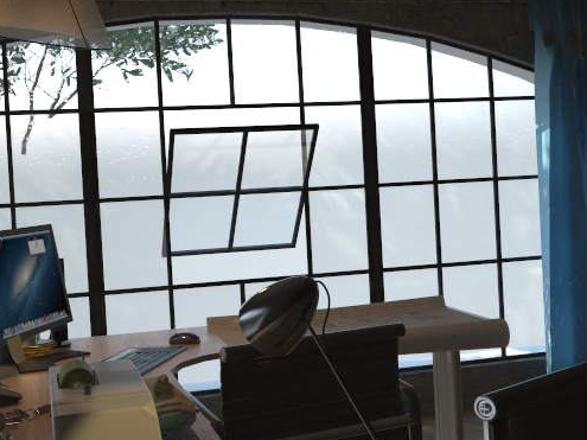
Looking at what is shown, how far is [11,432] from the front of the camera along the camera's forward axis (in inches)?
88.2

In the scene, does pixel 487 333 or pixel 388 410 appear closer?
pixel 388 410

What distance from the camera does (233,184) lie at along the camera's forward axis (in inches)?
708

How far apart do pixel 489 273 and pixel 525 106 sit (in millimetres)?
3251

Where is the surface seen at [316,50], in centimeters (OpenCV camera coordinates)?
(41, -304, 1872)

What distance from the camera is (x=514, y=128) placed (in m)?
16.5

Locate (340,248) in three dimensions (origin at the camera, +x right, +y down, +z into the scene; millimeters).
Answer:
(770, 456, 16851)

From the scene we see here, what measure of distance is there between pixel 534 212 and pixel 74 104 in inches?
350

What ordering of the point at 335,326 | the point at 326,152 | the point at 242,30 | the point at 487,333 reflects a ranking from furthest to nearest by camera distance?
the point at 242,30 > the point at 326,152 > the point at 335,326 > the point at 487,333

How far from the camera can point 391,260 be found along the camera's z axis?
1627 centimetres

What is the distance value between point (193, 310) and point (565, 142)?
42.3 feet

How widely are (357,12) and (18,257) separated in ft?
8.45

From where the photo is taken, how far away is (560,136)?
5.21 meters

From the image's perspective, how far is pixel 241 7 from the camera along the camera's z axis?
4.97 meters

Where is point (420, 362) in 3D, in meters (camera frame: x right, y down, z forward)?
(2.28, 2.55, 18.72)

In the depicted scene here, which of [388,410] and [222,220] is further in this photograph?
[222,220]

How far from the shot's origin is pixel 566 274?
17.2ft

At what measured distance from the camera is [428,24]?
519cm

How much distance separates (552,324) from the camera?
5.24 m

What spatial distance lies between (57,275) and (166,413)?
142 cm

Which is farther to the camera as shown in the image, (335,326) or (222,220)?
(222,220)

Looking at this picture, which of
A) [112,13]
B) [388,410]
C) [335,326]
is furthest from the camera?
[112,13]

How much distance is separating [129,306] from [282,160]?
352 cm
